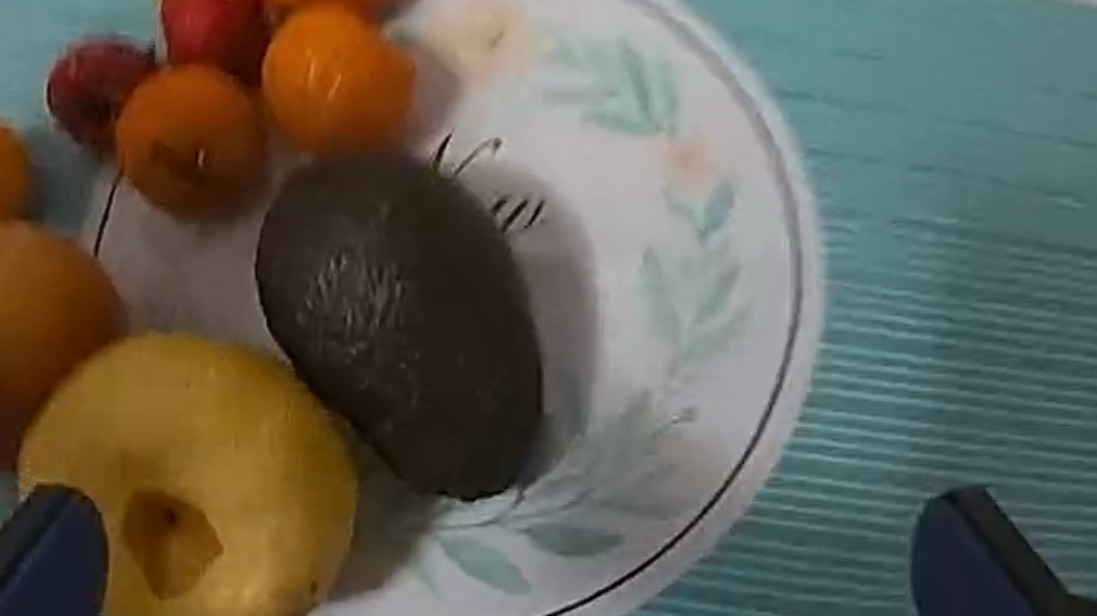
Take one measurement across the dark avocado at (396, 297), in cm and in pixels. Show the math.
True span ≈ 8.2 cm
Endpoints: (284, 182), (540, 443)
Apparent span = √((540 - 284)² + (443 - 182)²) = 366 px
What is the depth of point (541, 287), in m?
0.243
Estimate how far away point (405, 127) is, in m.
0.266
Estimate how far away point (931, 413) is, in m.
0.218
